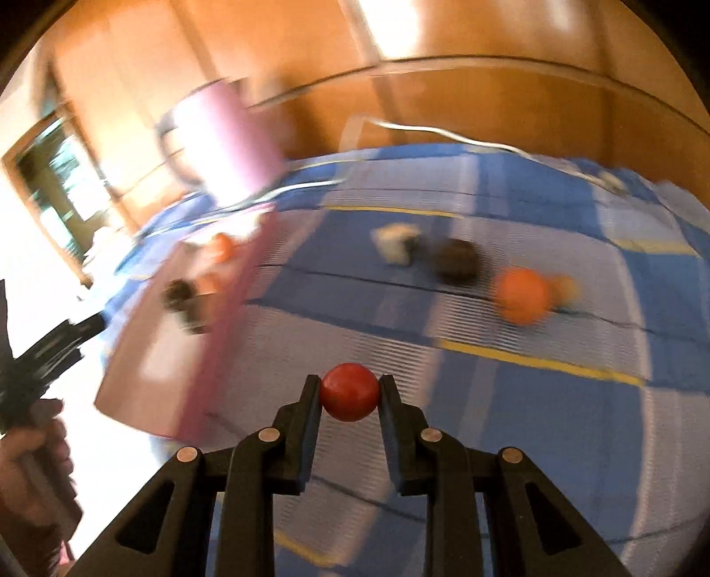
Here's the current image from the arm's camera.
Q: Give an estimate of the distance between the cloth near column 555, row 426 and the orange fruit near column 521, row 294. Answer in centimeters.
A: ~8.5 centimeters
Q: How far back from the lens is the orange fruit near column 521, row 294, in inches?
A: ~5.8 inches
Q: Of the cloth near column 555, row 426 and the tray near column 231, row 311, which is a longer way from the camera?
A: the tray
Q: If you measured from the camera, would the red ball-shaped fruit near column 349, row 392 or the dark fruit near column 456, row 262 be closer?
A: the red ball-shaped fruit
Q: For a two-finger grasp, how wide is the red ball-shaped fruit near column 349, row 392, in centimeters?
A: ~2.6 centimeters
